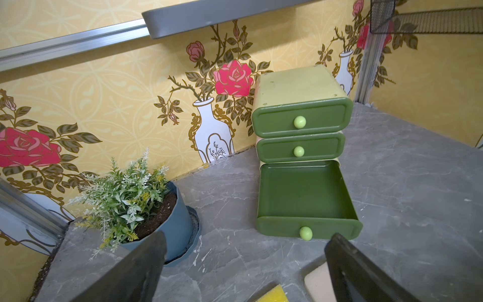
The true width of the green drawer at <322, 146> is 6.0 centimetres.
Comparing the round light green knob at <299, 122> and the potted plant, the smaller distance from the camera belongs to the potted plant.
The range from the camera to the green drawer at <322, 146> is 36.2 centimetres.
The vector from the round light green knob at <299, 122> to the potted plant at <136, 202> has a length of 32.7 centimetres.
